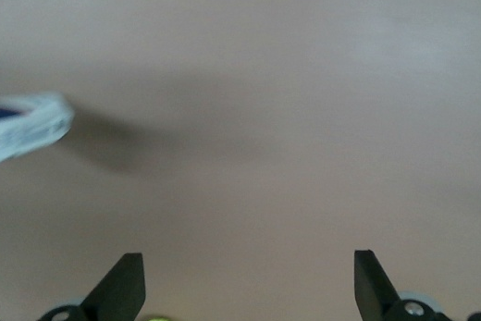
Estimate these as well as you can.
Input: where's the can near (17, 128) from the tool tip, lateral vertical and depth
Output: It's 26.1 cm left, 3.3 cm up and 22.3 cm forward.
